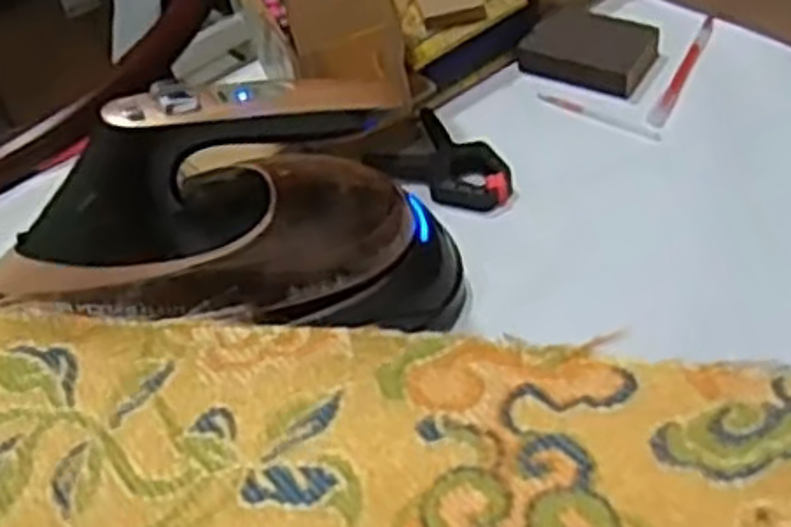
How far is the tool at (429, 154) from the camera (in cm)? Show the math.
Edge pixels: (363, 154), (512, 196)
Physical size parallel to the image plane ≈ 11.5 cm
Apparent size = √((512 − 363)² + (196 − 154)²) = 155 px
Focal length ≈ 1020 px
Depth = focal length × physical size ÷ apparent size = 1020 × 11.5 ÷ 155 = 75.7 cm
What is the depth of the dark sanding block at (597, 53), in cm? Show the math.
Edge pixels: (528, 33), (652, 67)
Physical size parallel to the image plane ≈ 10.6 cm
Apparent size = √((652 − 528)² + (67 − 33)²) = 129 px
Depth = focal length × physical size ÷ apparent size = 1020 × 10.6 ÷ 129 = 83.8 cm
